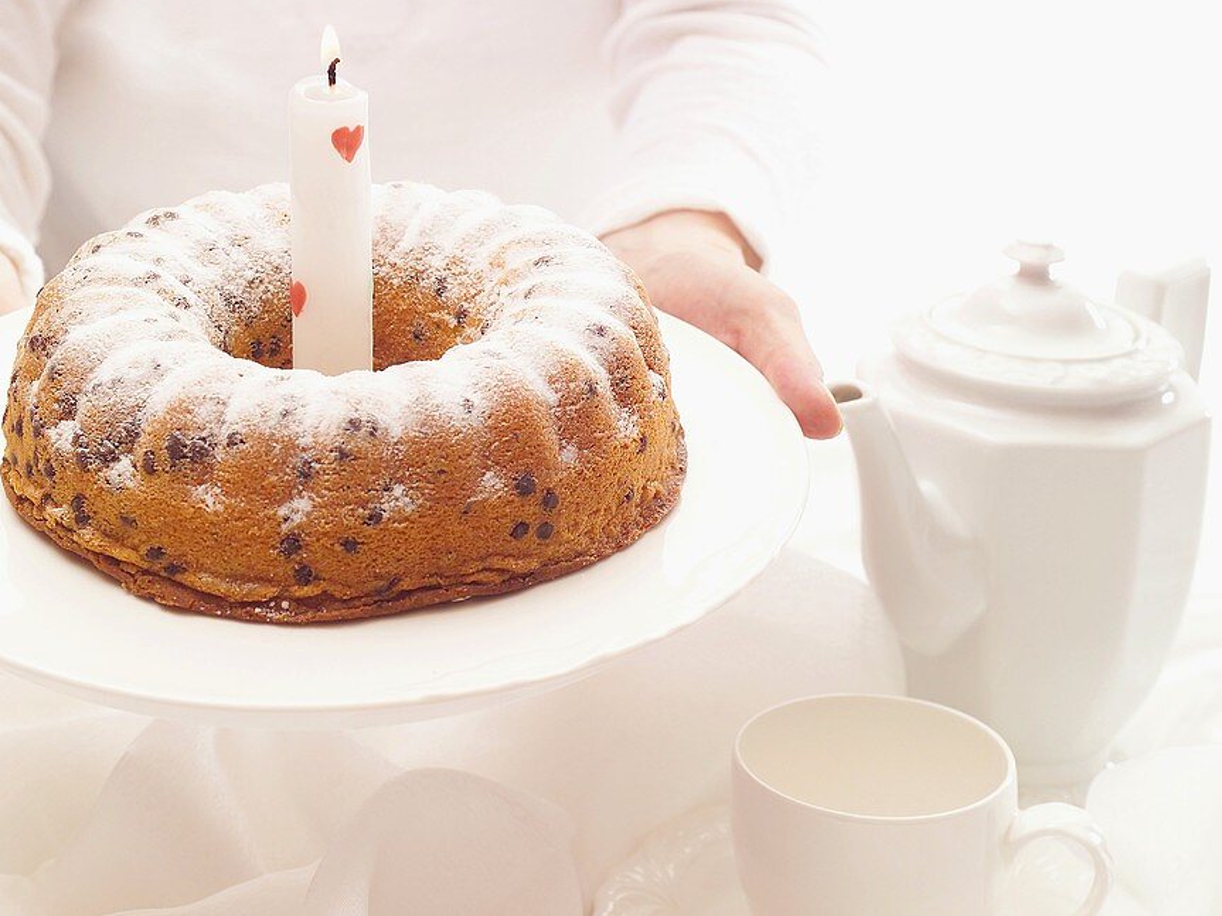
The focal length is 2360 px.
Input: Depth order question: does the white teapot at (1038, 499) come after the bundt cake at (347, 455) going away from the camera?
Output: yes
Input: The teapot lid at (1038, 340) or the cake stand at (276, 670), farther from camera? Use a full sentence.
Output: Ranking the teapot lid at (1038, 340) and the cake stand at (276, 670) by depth, the farther comes out as the teapot lid.
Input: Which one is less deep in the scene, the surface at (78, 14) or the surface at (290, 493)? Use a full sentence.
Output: For the surface at (78, 14) versus the surface at (290, 493), closer to the camera is the surface at (290, 493).
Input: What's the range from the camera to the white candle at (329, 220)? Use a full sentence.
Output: The estimated depth of the white candle at (329, 220) from the camera is 31.5 inches.
